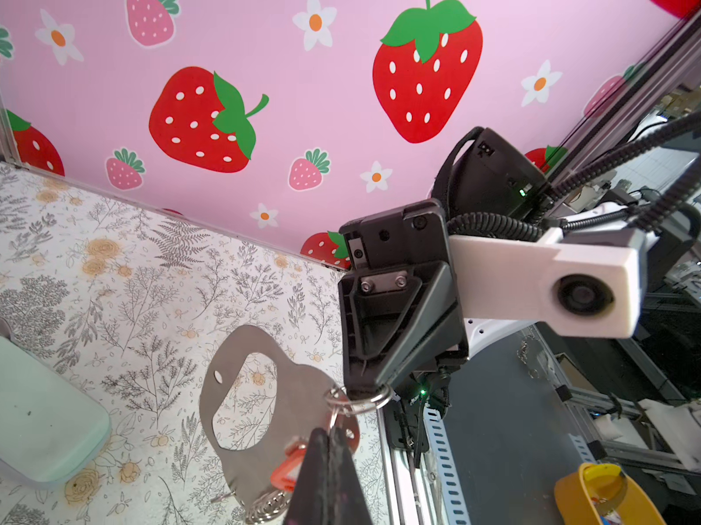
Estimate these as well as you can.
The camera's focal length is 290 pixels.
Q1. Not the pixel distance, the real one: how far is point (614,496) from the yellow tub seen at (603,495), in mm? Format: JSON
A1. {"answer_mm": 15}

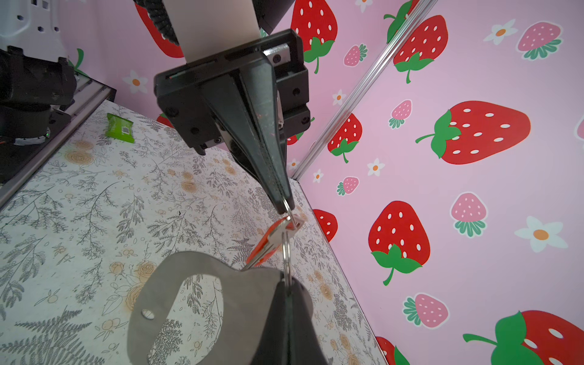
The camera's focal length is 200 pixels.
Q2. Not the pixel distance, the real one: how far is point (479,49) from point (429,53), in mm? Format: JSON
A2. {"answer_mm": 136}

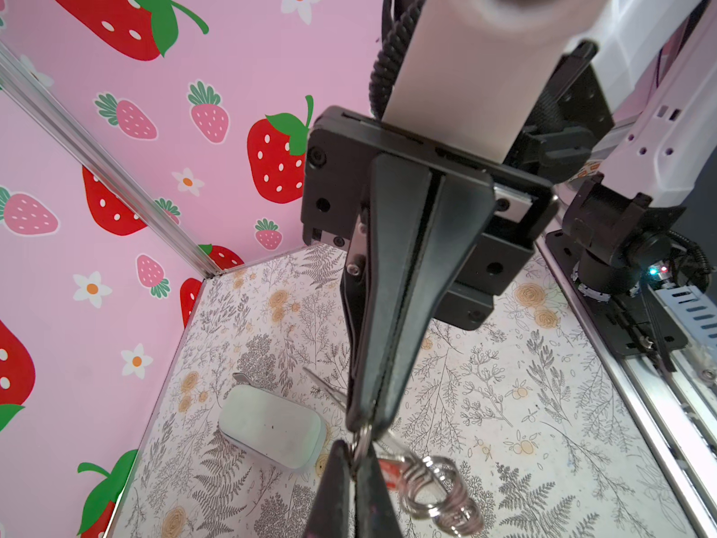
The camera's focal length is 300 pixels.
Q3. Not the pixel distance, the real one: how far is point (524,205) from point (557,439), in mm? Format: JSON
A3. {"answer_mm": 323}

